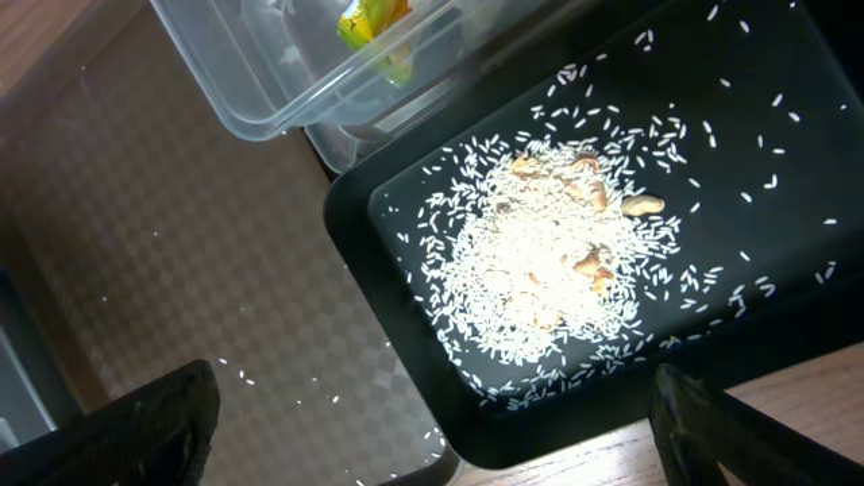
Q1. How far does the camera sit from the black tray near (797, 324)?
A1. 0.216 m

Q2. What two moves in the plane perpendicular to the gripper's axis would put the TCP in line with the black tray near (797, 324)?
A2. right by 0.183 m, then down by 0.056 m

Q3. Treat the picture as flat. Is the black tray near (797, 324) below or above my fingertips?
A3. above

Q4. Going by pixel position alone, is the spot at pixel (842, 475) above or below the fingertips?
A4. below

